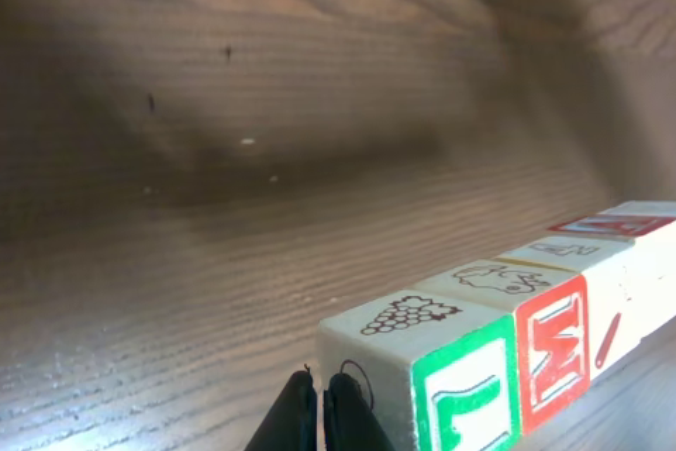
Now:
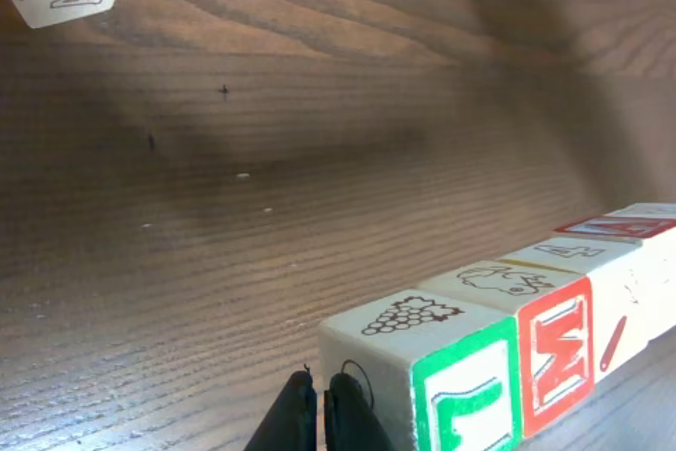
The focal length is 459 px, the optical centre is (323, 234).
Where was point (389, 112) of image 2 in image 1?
[398, 81]
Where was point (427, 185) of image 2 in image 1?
[436, 159]
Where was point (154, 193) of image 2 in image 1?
[154, 157]
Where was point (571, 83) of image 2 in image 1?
[581, 60]
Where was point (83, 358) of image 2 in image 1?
[80, 330]
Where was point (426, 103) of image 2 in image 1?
[435, 74]
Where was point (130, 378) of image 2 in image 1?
[129, 352]
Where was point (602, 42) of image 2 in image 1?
[612, 19]
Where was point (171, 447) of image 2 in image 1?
[172, 424]
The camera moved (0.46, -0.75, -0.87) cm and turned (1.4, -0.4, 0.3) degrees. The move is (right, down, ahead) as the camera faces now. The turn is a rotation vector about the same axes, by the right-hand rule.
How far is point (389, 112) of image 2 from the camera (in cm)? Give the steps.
In image 1: (398, 81)
Lens distortion: small
Without the rotation = (398, 81) rotated by (-1.4, 0.4, -0.3) degrees = (400, 93)
Shift in y = 93 - 112 = -19 px
Pixels from centre = 93 - 234 = -141 px
Depth = (focal length · move down - pixels from centre · move ahead) / shift = (459 · (-0.75) - (-141) · (-0.87)) / (-19) = (-344.25 - 122.67) / (-19) = -466.92 / (-19) = 24.6 cm
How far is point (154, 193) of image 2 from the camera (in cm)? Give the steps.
In image 1: (154, 157)
Lens distortion: small
Without the rotation = (154, 157) rotated by (-1.4, 0.4, -0.3) degrees = (158, 170)
Shift in y = 170 - 193 = -23 px
Pixels from centre = 170 - 234 = -64 px
Depth = (focal length · move down - pixels from centre · move ahead) / shift = (459 · (-0.75) - (-64) · (-0.87)) / (-23) = (-344.25 - 55.68) / (-23) = -399.93 / (-23) = 17.4 cm
